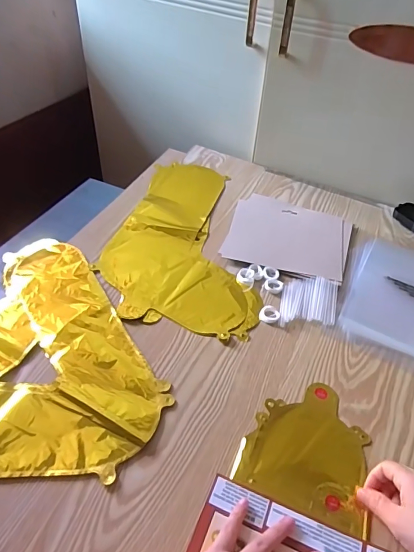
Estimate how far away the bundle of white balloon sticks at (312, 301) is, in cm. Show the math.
Edges: (280, 301), (336, 301)
Actual span ≈ 8.2 cm
Span in the image = 336 − 280 = 56 px
Focal length ≈ 410 px
Depth = focal length × actual span ÷ span in the image = 410 × 8.2 ÷ 56 = 60.0 cm
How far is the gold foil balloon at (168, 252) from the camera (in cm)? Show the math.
Edges: (193, 164), (194, 333)
Actual span ≈ 28.3 cm
Span in the image = √((194 − 193)² + (333 − 164)²) = 169 px
Depth = focal length × actual span ÷ span in the image = 410 × 28.3 ÷ 169 = 68.7 cm
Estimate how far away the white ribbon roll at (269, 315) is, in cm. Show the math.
Edges: (258, 315), (280, 315)
Actual span ≈ 3.1 cm
Span in the image = 280 − 258 = 22 px
Depth = focal length × actual span ÷ span in the image = 410 × 3.1 ÷ 22 = 57.8 cm
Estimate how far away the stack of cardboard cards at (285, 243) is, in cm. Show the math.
Edges: (230, 225), (347, 250)
Actual span ≈ 20.6 cm
Span in the image = √((347 − 230)² + (250 − 225)²) = 120 px
Depth = focal length × actual span ÷ span in the image = 410 × 20.6 ÷ 120 = 70.4 cm
